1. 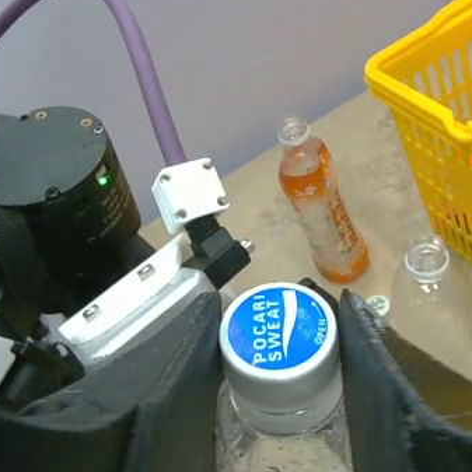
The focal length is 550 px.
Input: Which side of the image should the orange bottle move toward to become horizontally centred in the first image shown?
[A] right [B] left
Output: B
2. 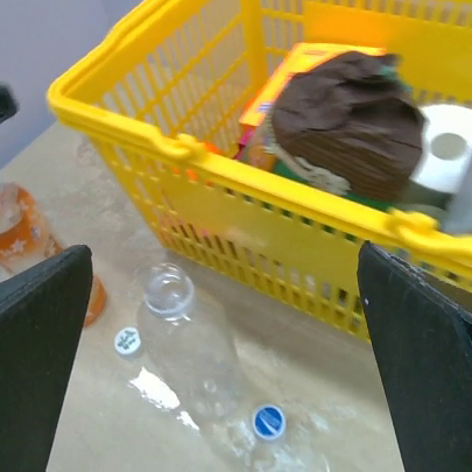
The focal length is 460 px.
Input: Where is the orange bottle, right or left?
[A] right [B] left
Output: B
